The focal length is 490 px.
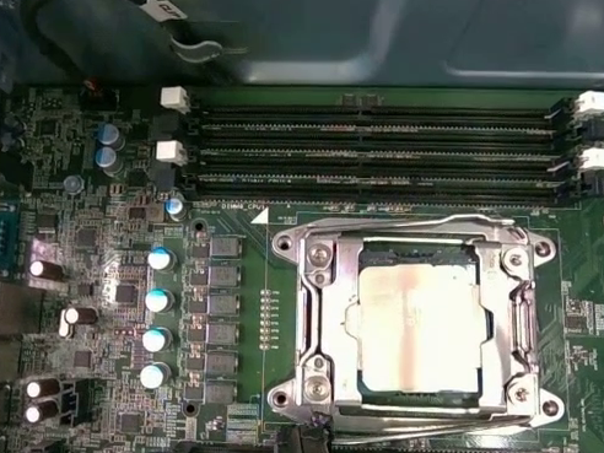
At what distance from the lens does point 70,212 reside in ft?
0.60

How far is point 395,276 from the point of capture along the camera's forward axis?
0.17 meters

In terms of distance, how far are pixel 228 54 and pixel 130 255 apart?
0.274 feet

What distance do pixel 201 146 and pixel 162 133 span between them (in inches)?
0.65

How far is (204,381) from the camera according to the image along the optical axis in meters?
0.17

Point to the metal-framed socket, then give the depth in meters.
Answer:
[308, 324], 0.173 meters

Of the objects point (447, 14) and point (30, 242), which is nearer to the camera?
point (447, 14)

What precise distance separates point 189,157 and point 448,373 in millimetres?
117

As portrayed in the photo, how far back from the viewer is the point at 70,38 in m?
0.16

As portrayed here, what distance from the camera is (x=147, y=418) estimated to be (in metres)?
0.17

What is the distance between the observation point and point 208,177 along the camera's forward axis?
185 millimetres

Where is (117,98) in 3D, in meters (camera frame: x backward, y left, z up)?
(-0.192, 0.074, 0.051)

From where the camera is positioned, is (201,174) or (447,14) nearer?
(447,14)

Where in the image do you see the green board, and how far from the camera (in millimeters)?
[125,200], 184 millimeters

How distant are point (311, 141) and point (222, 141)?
3.3 cm

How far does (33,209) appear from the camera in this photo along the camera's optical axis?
0.18m

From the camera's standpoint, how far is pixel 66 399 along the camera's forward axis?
16.0 cm

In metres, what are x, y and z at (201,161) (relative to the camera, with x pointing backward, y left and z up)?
(-0.183, 0.038, 0.024)

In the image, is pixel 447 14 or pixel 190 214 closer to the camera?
pixel 447 14
